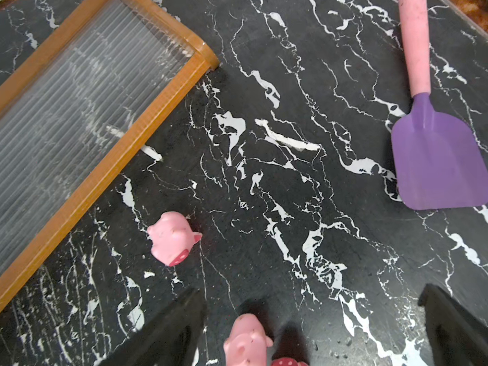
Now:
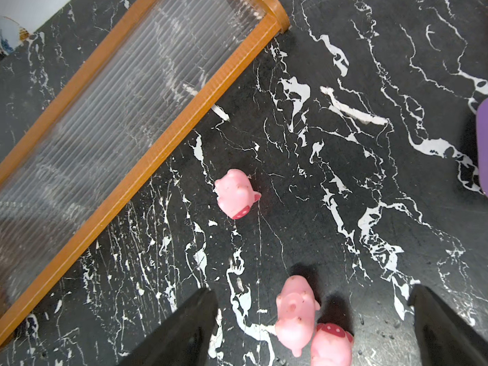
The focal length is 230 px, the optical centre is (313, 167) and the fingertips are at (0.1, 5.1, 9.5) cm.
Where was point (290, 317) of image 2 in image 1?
[238, 362]
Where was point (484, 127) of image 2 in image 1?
[399, 145]
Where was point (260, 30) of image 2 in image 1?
[188, 69]
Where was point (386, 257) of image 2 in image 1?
[332, 276]
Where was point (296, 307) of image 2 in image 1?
[244, 349]
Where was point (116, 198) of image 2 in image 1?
[22, 266]
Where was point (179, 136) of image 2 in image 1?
[103, 183]
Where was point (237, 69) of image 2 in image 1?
[166, 107]
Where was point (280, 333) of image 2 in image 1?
out of view
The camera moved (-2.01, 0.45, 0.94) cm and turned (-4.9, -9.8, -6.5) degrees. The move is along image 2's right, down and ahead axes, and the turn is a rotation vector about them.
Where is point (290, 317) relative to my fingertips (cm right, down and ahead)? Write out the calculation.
Same point in image 1: (238, 362)
Lens distortion: small
Corrected for the turn = (238, 362) rotated by (4.9, 9.8, 6.5) degrees = (265, 316)
Parallax in x = 265 - 290 = -25 px
Pixels from centre = 265 - 313 = -48 px
Depth = (focal length * move right - pixels from centre * move ahead) / parallax = (230 * (-2.01) - (-48) * 0.94) / (-25) = (-462.3 - (-45.12)) / (-25) = -417.18 / (-25) = 16.7 cm
Right of the camera: about -1.7 cm
Down from the camera: about 10.2 cm
From the fingertips = (right, down, depth) - fingertips = (-1.7, 10.2, 16.7) - (0.1, 5.1, 9.5) = (-1.8, 5.1, 7.2) cm
If I closed now, would that point be between the fingertips? no
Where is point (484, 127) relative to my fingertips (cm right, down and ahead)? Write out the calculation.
Same point in image 1: (399, 145)
Lens distortion: small
Corrected for the turn = (399, 145) rotated by (4.9, 9.8, 6.5) degrees = (452, 135)
Parallax in x = 452 - 484 = -32 px
Pixels from centre = 452 - 313 = 139 px
Depth = (focal length * move right - pixels from centre * move ahead) / parallax = (230 * (-2.01) - 139 * 0.94) / (-32) = (-462.3 - 130.66) / (-32) = -592.96 / (-32) = 18.5 cm
Right of the camera: about 13.8 cm
Down from the camera: about -3.0 cm
From the fingertips = (right, down, depth) - fingertips = (13.8, -3.0, 18.5) - (0.1, 5.1, 9.5) = (13.7, -8.1, 9.0) cm
If I closed now, would that point be between the fingertips? no
